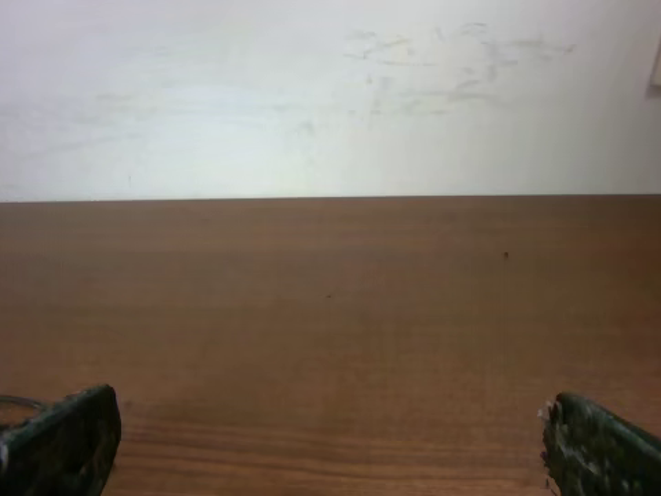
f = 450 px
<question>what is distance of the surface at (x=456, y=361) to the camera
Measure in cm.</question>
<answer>Around 34.3 centimetres</answer>
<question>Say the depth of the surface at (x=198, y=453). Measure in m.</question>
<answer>Around 0.284 metres</answer>
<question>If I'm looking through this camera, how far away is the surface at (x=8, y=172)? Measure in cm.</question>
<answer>Around 66.7 centimetres</answer>
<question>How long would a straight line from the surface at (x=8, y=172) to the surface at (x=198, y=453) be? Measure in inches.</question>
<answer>Around 23.7 inches</answer>
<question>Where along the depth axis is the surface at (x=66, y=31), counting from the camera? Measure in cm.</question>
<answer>Around 56.3 centimetres</answer>
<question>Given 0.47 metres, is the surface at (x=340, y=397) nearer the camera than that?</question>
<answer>Yes</answer>
